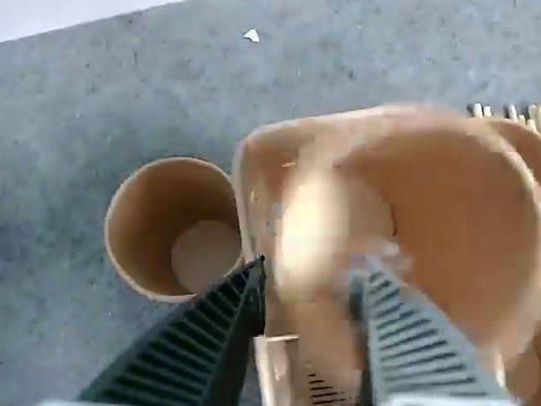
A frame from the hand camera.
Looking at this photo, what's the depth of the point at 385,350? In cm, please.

9.2 centimetres.

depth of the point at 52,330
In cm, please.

30.3 centimetres.

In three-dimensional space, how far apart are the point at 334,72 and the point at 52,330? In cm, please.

25.4 centimetres.

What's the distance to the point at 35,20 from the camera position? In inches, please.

14.0 inches.

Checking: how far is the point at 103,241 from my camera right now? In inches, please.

12.4 inches.

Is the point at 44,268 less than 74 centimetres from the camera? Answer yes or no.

Yes.

